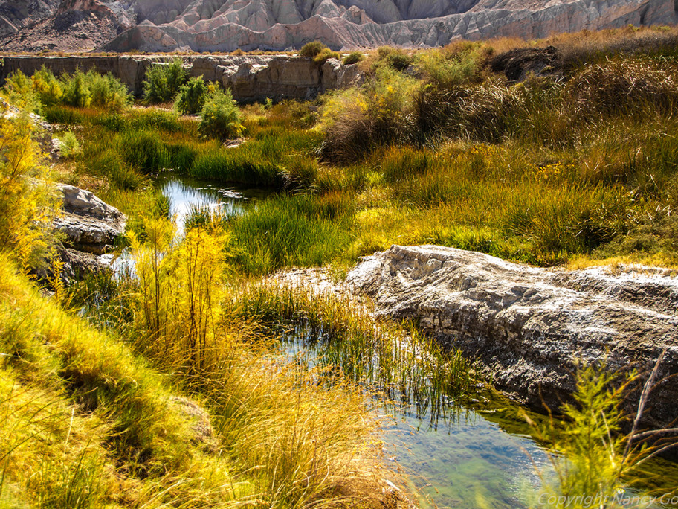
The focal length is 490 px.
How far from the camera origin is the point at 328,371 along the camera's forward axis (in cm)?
405

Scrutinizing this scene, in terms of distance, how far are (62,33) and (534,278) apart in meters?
86.1

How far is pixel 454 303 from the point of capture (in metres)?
4.54

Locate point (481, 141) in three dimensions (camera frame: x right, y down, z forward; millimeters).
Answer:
(3010, -2397, 10295)

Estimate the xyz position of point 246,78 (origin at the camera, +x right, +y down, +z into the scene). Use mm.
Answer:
(-5771, -10965, 30302)

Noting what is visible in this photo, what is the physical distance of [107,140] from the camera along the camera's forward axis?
12707 mm

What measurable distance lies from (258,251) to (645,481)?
5.03 metres

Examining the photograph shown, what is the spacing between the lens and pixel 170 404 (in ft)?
8.47

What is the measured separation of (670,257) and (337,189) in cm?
593

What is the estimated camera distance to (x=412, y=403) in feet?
12.4

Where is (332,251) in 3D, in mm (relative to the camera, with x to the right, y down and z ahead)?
(-89, -48, 6859)

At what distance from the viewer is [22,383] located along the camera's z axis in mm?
2232

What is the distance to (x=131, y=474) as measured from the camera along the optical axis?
214 centimetres

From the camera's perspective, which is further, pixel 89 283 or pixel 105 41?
pixel 105 41

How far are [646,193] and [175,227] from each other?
217 inches

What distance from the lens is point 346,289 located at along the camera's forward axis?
5790 millimetres

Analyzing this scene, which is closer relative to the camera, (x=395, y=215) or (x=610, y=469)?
(x=610, y=469)

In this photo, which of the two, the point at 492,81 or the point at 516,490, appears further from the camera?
the point at 492,81

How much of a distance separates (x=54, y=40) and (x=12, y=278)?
272 ft

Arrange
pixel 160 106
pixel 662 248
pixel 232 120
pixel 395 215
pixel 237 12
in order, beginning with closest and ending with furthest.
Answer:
pixel 662 248, pixel 395 215, pixel 232 120, pixel 160 106, pixel 237 12

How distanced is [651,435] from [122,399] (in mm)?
3109

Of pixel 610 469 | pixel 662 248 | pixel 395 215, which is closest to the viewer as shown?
pixel 610 469

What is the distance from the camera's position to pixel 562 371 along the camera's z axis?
3.67 m
